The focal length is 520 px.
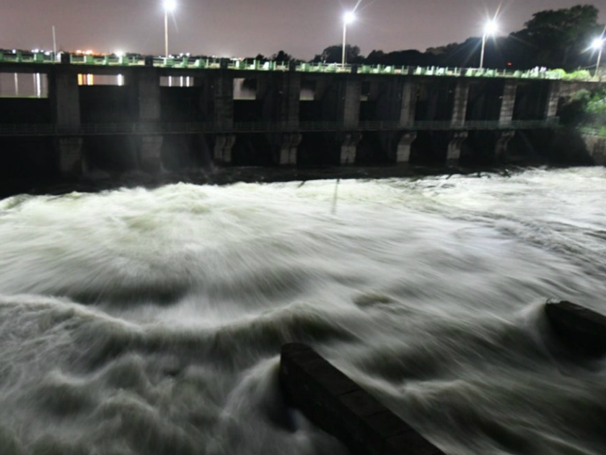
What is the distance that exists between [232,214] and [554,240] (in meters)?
12.0

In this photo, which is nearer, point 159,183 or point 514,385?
point 514,385

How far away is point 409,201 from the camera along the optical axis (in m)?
26.7

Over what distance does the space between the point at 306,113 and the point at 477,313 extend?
112 feet

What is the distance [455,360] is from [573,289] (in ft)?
20.3

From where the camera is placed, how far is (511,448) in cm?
724

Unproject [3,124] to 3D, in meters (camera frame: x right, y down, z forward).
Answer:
(-18.87, -6.51, 31.13)

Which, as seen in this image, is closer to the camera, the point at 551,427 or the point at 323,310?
the point at 551,427

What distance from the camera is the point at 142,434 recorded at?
6920 mm

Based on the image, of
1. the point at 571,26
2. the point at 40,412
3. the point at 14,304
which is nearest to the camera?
the point at 40,412

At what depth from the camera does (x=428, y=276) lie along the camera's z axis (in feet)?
46.9

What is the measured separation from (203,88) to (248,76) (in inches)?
135

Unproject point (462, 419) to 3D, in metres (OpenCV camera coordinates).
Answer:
(2.28, 2.77, 7.75)

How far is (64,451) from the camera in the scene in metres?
6.46

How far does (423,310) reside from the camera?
11.8 meters

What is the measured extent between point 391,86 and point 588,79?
70.5 ft

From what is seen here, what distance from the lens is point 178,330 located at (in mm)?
9896

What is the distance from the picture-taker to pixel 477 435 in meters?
7.43

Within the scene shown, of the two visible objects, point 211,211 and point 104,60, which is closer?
point 211,211

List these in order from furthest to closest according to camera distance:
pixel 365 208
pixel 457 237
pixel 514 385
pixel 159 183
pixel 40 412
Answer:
pixel 159 183, pixel 365 208, pixel 457 237, pixel 514 385, pixel 40 412

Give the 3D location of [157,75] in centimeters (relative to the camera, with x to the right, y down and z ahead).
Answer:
(-950, -993, 3310)

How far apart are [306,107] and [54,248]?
31672mm

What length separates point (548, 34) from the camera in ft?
266
